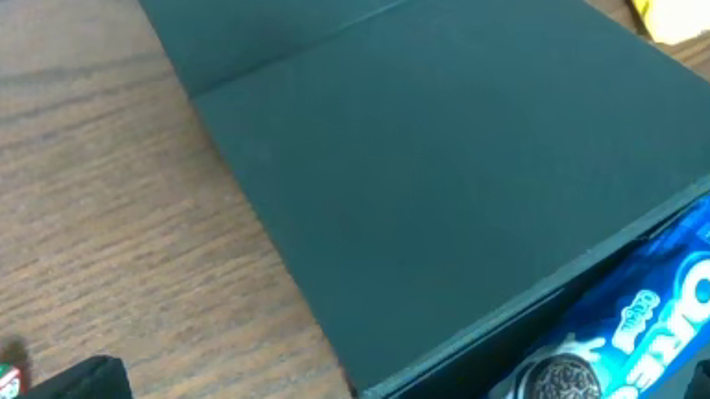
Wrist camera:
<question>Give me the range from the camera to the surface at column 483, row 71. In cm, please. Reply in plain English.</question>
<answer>About 28.3 cm.</answer>
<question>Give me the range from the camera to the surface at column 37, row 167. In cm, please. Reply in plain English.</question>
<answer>About 29.3 cm.</answer>
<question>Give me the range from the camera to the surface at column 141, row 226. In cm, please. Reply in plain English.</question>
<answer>About 28.9 cm.</answer>
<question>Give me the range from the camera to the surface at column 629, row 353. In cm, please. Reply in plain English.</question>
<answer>About 24.5 cm.</answer>
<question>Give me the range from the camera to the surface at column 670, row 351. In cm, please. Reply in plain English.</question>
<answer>About 25.1 cm.</answer>
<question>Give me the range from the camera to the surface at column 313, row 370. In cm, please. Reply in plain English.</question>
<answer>About 27.7 cm.</answer>
